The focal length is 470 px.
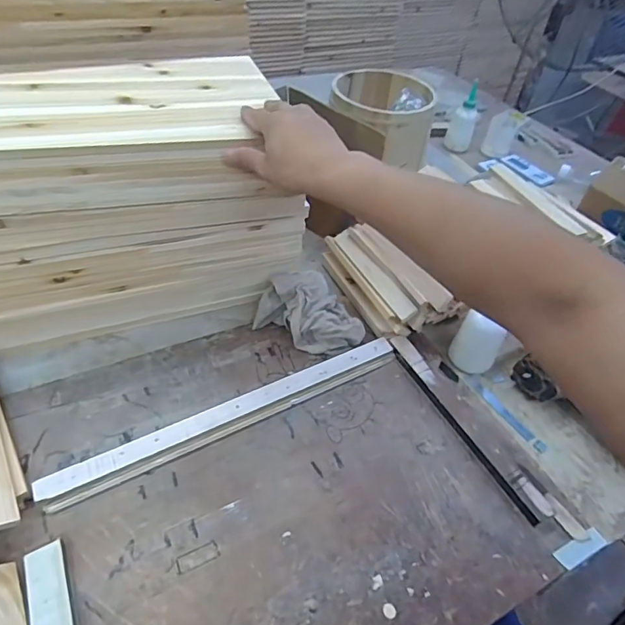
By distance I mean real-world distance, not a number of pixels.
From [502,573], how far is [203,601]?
0.295m

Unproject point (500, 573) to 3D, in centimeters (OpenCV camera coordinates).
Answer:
(18.9, 26.3, 47.7)

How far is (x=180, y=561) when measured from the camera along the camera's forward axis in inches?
18.08

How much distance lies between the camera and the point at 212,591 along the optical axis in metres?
0.442

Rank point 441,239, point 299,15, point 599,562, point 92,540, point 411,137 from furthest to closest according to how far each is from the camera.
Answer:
point 299,15 > point 599,562 > point 411,137 > point 92,540 > point 441,239

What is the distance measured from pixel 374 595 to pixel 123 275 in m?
0.469

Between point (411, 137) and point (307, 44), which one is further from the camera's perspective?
point (307, 44)

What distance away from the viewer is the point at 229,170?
53.4 centimetres

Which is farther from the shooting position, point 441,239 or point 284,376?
point 284,376

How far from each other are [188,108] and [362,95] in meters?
0.573

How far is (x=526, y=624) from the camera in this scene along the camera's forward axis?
96.8 centimetres

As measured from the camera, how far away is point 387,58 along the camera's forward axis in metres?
1.986

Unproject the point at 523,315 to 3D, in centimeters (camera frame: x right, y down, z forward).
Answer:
(15.3, 0.2, 34.2)

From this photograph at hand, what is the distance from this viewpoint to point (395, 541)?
49.1 cm

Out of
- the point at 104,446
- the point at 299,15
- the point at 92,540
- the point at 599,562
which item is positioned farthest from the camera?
the point at 299,15

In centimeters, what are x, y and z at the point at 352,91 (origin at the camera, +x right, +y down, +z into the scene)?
(8.5, -46.8, 99.7)

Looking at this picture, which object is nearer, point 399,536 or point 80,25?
point 399,536

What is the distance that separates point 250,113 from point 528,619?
108.8 centimetres

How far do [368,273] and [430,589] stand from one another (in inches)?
16.61

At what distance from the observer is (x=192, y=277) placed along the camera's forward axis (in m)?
0.646

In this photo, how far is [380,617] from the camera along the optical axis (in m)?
0.441

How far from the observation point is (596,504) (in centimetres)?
55.3

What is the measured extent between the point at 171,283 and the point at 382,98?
66.6cm
